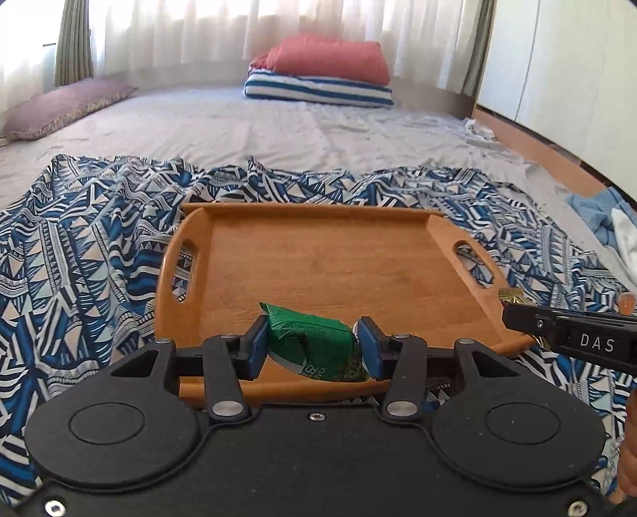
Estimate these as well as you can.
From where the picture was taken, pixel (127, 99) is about 107 centimetres away.
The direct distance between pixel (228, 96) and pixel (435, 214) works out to 103 centimetres.
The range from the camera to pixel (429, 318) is 28 centimetres.
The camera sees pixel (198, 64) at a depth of 123 centimetres.
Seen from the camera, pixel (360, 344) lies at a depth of 13 centimetres.
